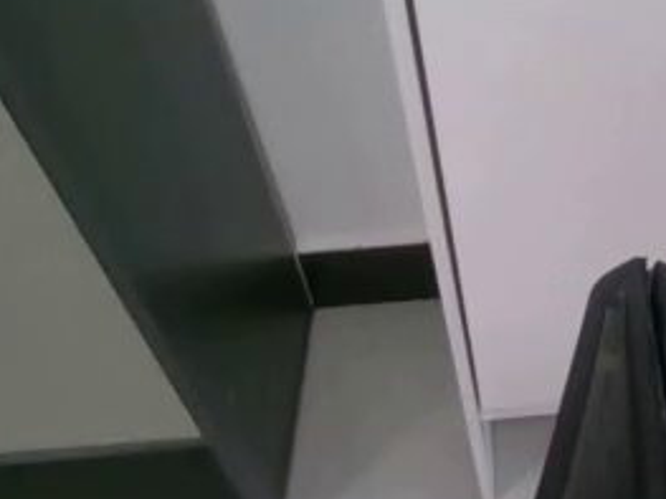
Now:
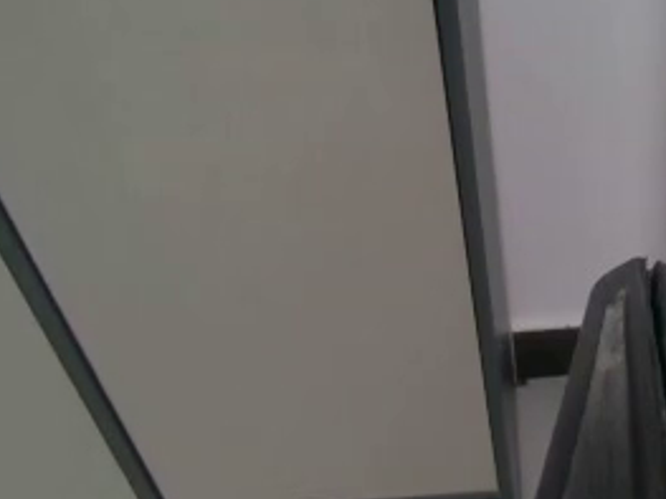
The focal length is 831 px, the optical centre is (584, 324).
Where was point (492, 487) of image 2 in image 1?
[195, 434]
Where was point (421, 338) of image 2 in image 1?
[49, 291]
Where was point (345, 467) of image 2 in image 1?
[22, 419]
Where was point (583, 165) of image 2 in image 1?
[337, 80]
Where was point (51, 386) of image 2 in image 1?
out of view
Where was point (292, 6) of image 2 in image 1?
out of view
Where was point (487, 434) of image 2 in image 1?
[168, 384]
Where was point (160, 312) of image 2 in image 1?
out of view
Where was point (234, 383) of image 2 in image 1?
out of view
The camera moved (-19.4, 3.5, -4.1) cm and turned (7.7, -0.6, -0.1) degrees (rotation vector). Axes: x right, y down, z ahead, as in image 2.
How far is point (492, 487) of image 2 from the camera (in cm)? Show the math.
Same point in image 1: (195, 434)
Lens distortion: small
Corrected for the turn = (195, 434) rotated by (-7.7, 0.6, 0.1) degrees = (195, 549)
Parallax in x = 195 − 492 = -297 px
Pixels from centre = 195 − 584 = -389 px
Depth = (focal length × move right − pixels from centre × move ahead) / parallax = (831 × (-19.4) − (-389) × (-4.1)) / (-297) = (-16121.4 − 1594.9) / (-297) = -17716.3 / (-297) = 59.7 cm
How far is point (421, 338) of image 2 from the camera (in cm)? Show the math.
Same point in image 1: (49, 291)
Lens distortion: too large to triangulate
Depth by eye ≈ 49.7 cm
